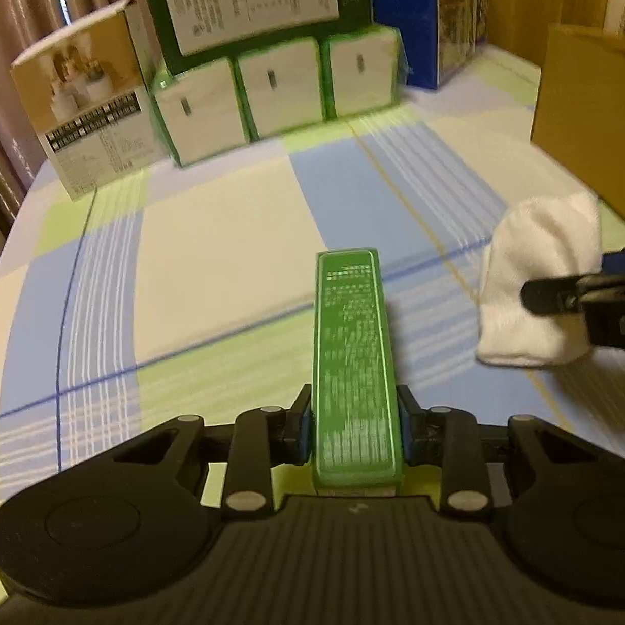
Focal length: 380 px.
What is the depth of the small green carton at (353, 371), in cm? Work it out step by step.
Actual span: about 2.8 cm
Edges: (313, 373), (393, 371)
Apparent span = sqrt((393 - 313)^2 + (373 - 371)^2) = 80 px
Depth = focal length * actual span / apparent span = 380 * 2.8 / 80 = 13.3 cm
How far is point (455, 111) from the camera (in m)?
0.374
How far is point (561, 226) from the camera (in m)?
0.169
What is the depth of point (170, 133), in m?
0.304
